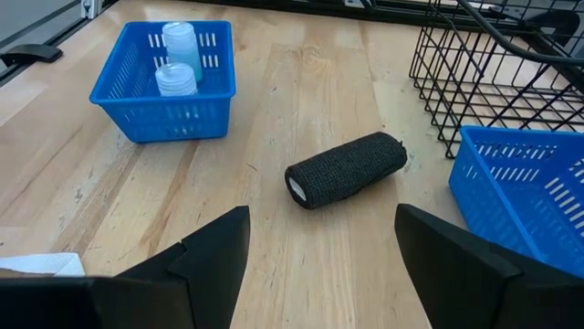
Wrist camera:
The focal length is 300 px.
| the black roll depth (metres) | 0.24 |
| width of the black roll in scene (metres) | 0.04 |
